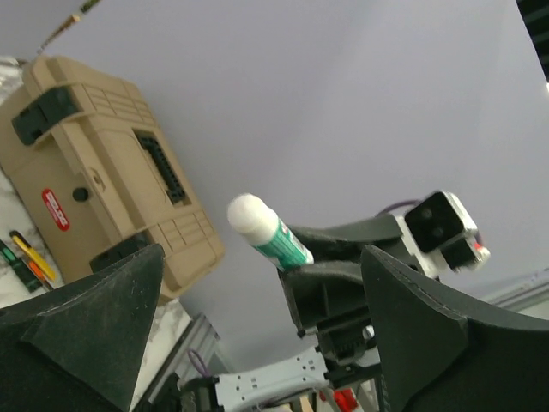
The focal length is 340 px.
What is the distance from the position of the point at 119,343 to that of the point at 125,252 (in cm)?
45.4

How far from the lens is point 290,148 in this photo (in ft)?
2.49

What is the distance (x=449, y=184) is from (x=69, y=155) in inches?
28.69

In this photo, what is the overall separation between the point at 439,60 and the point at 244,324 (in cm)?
77.2

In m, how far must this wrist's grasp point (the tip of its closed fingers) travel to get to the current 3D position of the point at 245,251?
0.70

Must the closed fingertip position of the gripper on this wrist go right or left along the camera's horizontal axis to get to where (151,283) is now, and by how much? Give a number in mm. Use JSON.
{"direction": "left", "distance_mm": 43}

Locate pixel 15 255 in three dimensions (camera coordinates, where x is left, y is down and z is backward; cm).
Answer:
(41.7, 7.2, -52.8)

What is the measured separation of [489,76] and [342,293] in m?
0.65

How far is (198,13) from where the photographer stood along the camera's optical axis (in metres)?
0.72

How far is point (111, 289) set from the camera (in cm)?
9.9

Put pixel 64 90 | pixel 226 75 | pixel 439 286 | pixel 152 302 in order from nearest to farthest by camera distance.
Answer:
1. pixel 439 286
2. pixel 152 302
3. pixel 64 90
4. pixel 226 75

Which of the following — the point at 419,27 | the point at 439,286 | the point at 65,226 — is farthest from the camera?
the point at 419,27

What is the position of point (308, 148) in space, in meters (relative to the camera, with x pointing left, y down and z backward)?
(-0.069, -0.137, -0.753)

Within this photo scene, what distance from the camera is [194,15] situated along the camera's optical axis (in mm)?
719

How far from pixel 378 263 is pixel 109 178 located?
521 mm

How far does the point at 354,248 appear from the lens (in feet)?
0.81

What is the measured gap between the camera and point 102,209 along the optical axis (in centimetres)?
51.9

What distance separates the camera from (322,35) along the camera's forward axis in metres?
0.69

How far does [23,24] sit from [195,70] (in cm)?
35.7

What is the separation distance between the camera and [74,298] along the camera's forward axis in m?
0.09

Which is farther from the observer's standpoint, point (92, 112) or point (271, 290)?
point (271, 290)

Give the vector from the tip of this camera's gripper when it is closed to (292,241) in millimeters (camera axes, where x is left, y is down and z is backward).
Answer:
(-14, -2, -27)

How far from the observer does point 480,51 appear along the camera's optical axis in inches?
25.49

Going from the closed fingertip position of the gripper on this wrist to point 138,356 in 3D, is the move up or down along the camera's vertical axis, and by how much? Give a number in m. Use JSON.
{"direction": "down", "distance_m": 0.034}

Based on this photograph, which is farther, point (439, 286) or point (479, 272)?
point (479, 272)

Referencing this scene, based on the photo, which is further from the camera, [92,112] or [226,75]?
[226,75]

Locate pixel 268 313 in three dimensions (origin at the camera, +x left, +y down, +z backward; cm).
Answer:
(2.2, 27.2, -88.3)
